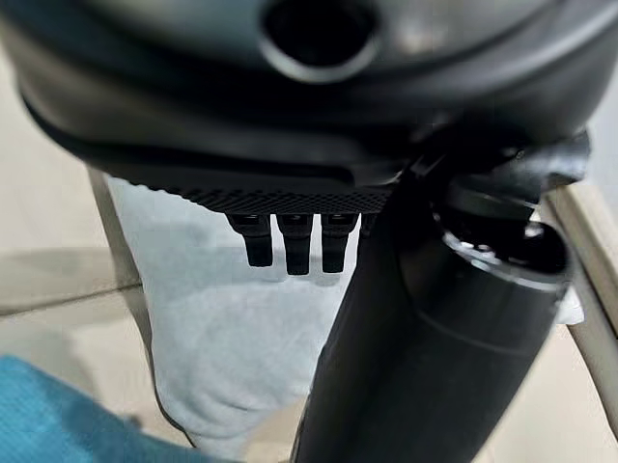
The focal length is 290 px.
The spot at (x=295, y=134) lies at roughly 53 millimetres from the camera.
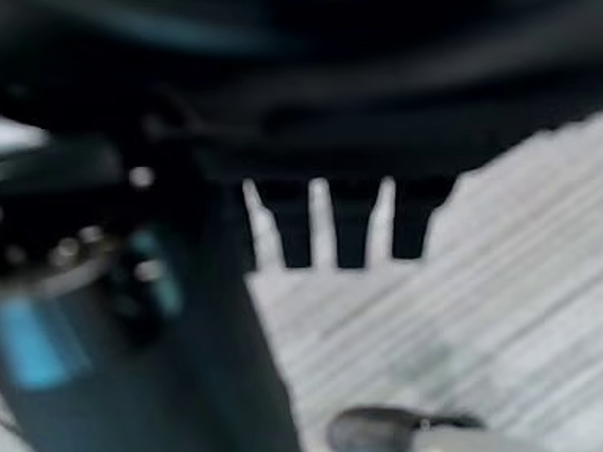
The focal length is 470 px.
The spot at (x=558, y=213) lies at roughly 588 millimetres from the camera.
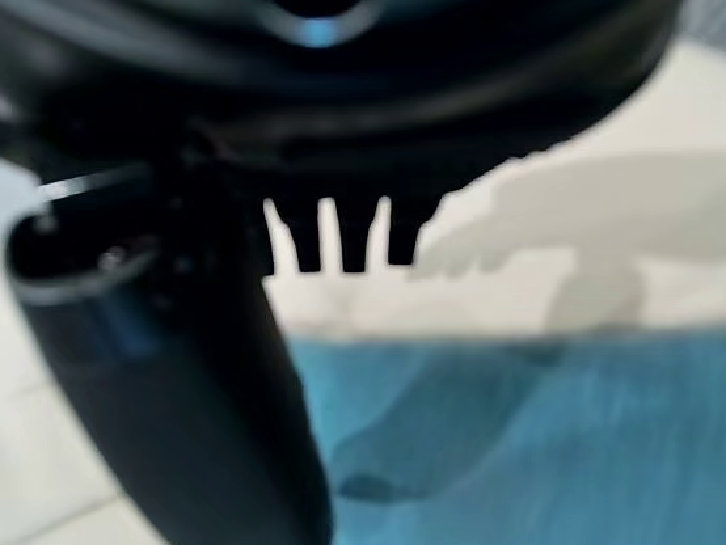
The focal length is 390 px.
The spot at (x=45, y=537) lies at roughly 449 millimetres from the camera.
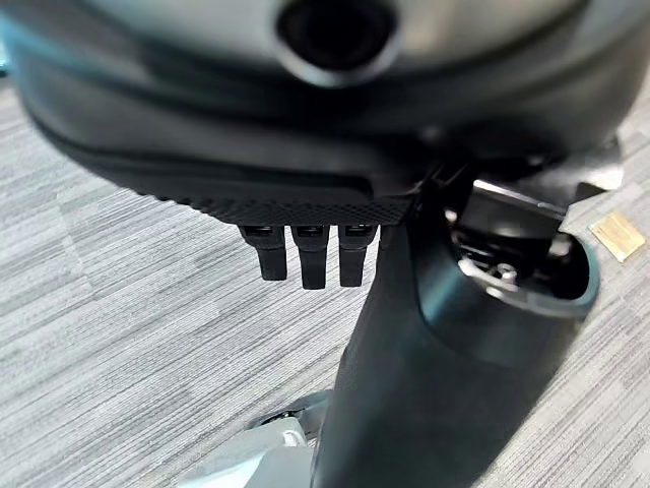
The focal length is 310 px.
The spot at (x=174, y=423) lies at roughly 534 millimetres from the camera.
